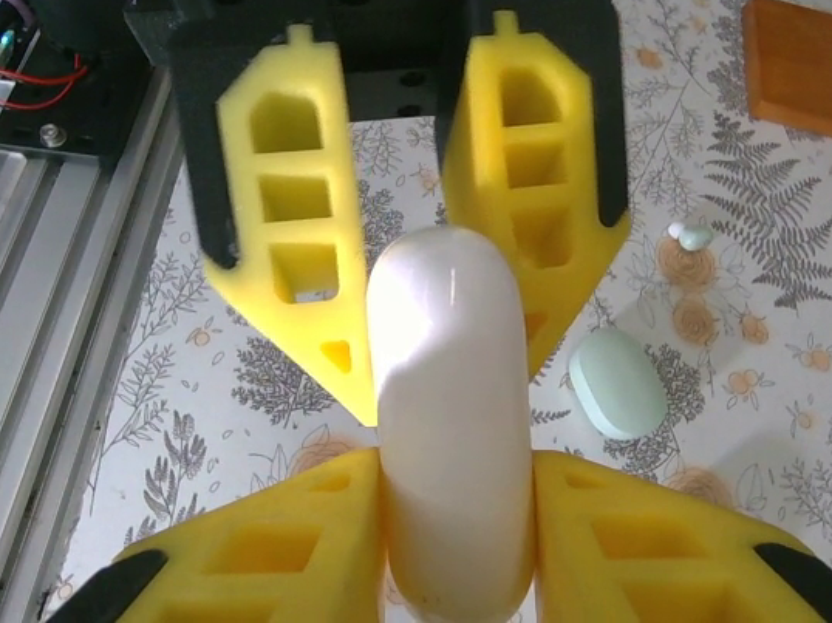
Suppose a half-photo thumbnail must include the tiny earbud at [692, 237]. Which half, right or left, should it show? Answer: right
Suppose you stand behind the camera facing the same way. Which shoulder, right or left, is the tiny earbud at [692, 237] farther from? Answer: left
